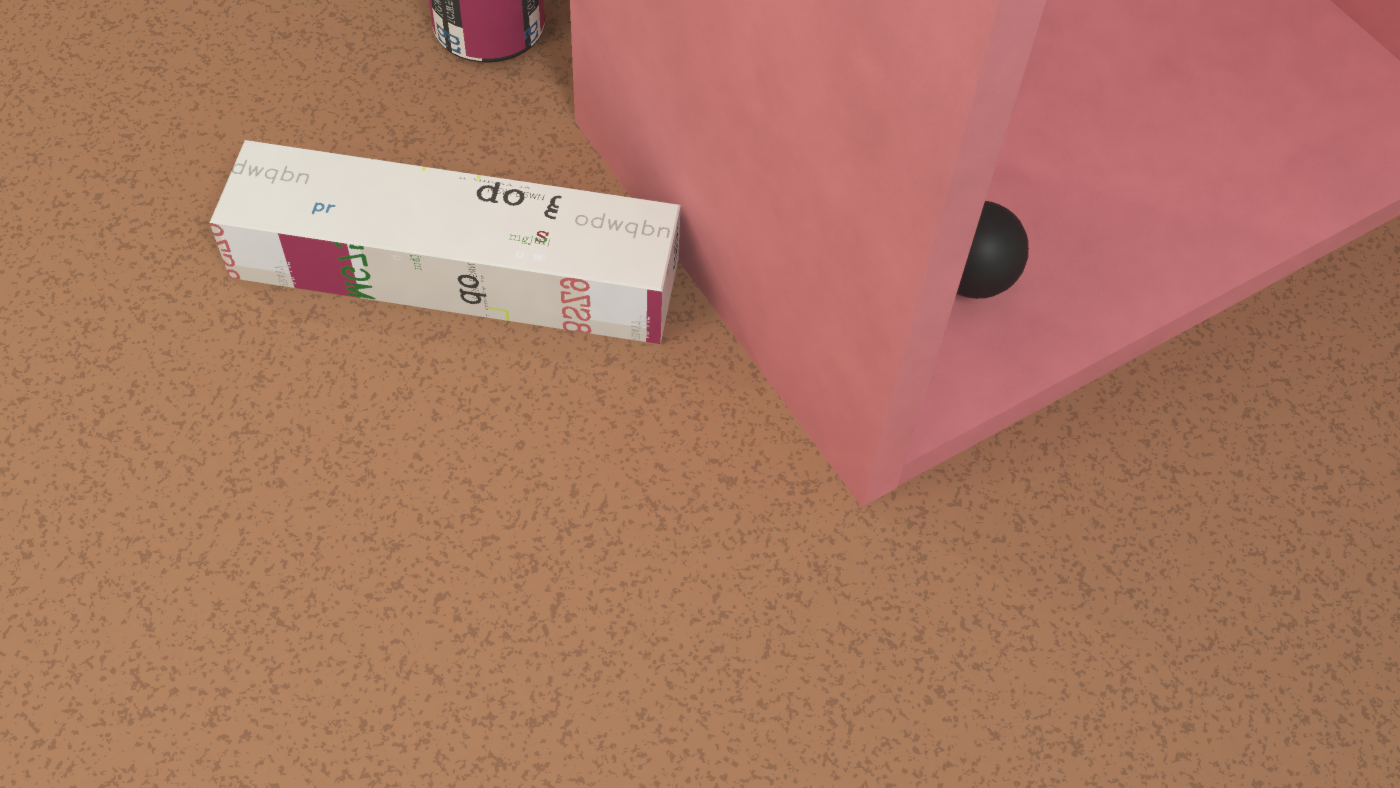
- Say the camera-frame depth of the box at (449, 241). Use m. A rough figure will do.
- 0.61 m, roughly.
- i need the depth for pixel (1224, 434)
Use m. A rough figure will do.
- I'd say 0.62 m.
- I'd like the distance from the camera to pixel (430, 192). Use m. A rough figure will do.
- Approximately 0.62 m.
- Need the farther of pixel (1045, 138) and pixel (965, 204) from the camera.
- Pixel (1045, 138) is deeper.
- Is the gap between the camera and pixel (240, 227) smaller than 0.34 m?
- no
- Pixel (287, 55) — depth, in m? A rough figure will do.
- The depth is 0.71 m.
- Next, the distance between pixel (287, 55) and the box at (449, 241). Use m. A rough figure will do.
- About 0.17 m.
